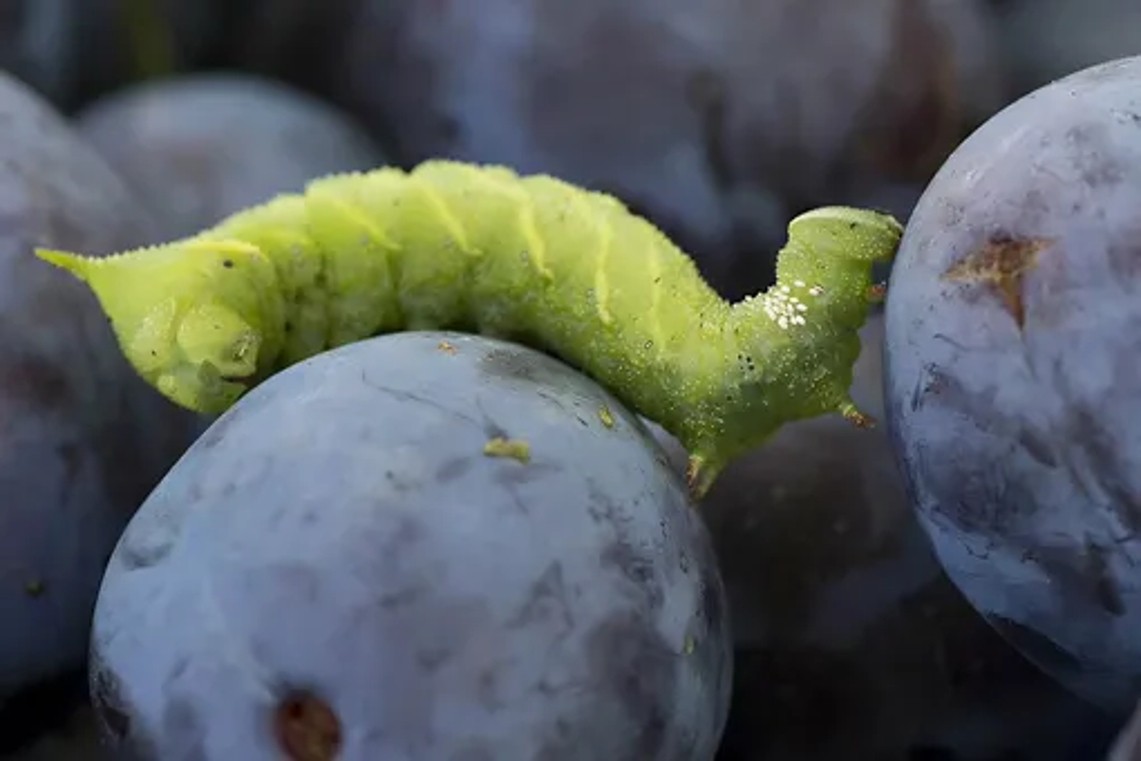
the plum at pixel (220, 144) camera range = 19.1 centimeters.
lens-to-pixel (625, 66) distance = 17.4 centimeters.
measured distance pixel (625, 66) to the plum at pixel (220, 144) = 4.0 centimeters.
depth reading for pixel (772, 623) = 15.2 centimeters.
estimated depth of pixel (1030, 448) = 12.3 centimeters.
